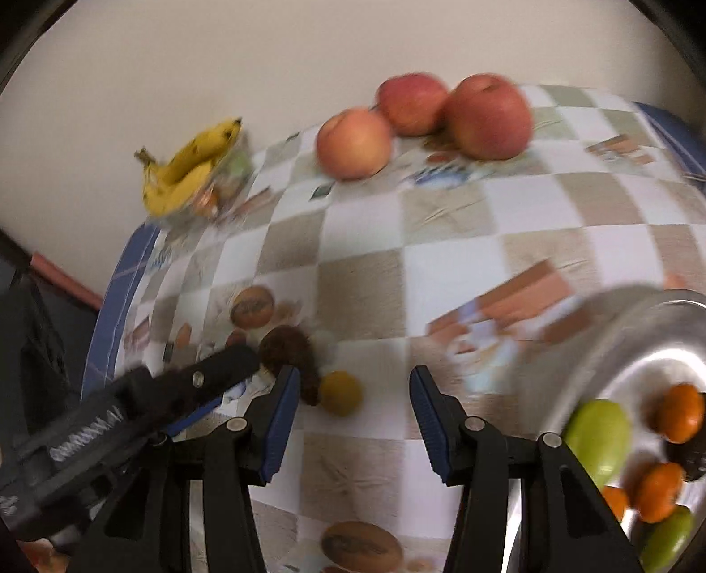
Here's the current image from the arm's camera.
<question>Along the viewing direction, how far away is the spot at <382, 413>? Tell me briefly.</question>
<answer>It's 146 mm away.</answer>
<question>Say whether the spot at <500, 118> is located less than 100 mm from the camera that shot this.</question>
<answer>No</answer>
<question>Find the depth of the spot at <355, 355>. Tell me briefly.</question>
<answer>That's 169 mm.</answer>
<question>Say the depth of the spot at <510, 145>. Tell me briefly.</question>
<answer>171 mm, roughly.</answer>
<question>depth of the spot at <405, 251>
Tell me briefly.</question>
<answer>Roughly 184 mm.</answer>
